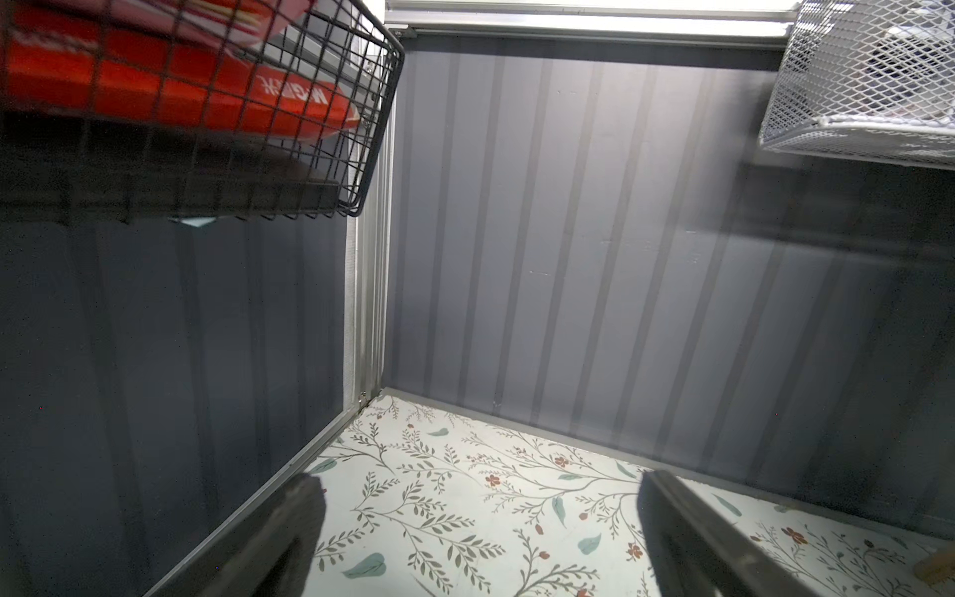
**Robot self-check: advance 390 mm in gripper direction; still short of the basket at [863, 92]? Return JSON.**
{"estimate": false}

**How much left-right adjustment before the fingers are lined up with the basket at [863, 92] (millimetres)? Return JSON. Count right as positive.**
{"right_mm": 273}

